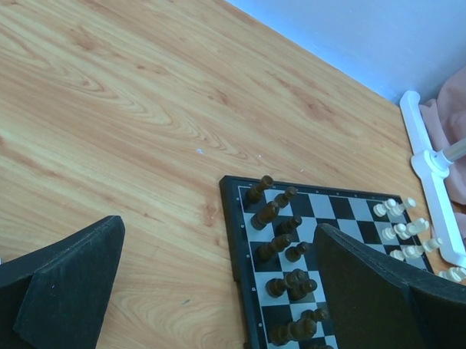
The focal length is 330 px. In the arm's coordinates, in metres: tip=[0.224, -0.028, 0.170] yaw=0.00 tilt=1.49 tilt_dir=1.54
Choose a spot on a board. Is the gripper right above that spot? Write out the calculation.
Board: at (338, 207)
Spot straight below the gripper: (139, 312)
Gap right in the picture ≈ 0.221 m
Gap up in the picture ≈ 0.148 m
Picture right, in the arm's axes = (cos(yaw), sin(yaw)) = (cos(0.00), sin(0.00)) = (1.000, 0.000)
Picture up, in the arm's axes = (-sin(yaw), cos(yaw)) = (0.000, 1.000)
Move = gap right * picture right + gap up * picture up = 0.221 * (1.000, 0.000) + 0.148 * (0.000, 1.000) = (0.221, 0.148) m
Goal = tip + move = (0.224, -0.028) + (0.221, 0.148) = (0.445, 0.120) m
Distance to move = sqrt(0.221^2 + 0.148^2) = 0.266 m
Lined up (within 0.02 m)? 0.266 >= 0.02, so no
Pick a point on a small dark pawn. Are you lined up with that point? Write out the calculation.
Small dark pawn: at (289, 225)
Spot straight below the gripper: (139, 312)
Gap right in the picture ≈ 0.134 m
Gap up in the picture ≈ 0.096 m
Picture right, in the arm's axes = (cos(yaw), sin(yaw)) = (cos(0.00), sin(0.00)) = (1.000, 0.000)
Picture up, in the arm's axes = (-sin(yaw), cos(yaw)) = (0.000, 1.000)
Move = gap right * picture right + gap up * picture up = 0.134 * (1.000, 0.000) + 0.096 * (0.000, 1.000) = (0.134, 0.096) m
Goal = tip + move = (0.224, -0.028) + (0.134, 0.096) = (0.358, 0.068) m
Distance to move = sqrt(0.134^2 + 0.096^2) = 0.165 m
Lined up (within 0.02 m)? 0.165 >= 0.02, so no
